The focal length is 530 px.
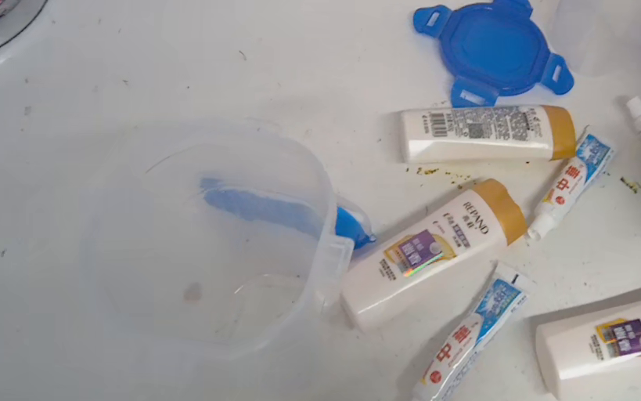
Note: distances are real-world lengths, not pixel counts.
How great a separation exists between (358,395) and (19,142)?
260 millimetres

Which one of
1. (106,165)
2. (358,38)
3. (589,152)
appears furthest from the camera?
(358,38)

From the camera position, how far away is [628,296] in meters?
0.304

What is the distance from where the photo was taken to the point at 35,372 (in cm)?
32.3

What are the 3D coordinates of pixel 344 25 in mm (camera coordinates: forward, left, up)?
(411, -23, 128)

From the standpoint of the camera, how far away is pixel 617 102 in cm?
36.5

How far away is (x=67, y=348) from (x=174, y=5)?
23.4 centimetres

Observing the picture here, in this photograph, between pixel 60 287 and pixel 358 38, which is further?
pixel 358 38

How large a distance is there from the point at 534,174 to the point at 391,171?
0.329ft

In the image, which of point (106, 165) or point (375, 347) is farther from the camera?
point (106, 165)

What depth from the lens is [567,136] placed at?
0.332 m

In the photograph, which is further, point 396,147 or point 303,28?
point 303,28

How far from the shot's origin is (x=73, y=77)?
40.4cm

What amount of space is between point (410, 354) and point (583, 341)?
0.323 ft

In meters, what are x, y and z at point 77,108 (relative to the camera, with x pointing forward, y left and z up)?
(0.393, 0.152, 0.057)

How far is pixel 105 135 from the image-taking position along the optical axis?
1.255ft

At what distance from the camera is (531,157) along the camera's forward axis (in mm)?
340

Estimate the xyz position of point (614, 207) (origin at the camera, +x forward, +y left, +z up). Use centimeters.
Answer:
(33.0, -20.4, -0.6)

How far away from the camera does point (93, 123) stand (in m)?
0.387

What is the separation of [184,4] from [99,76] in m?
0.080

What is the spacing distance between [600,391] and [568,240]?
0.290 feet

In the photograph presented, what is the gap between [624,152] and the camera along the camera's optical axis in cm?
34.7

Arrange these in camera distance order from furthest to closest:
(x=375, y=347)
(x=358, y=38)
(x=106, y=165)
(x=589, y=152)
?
(x=358, y=38)
(x=106, y=165)
(x=589, y=152)
(x=375, y=347)
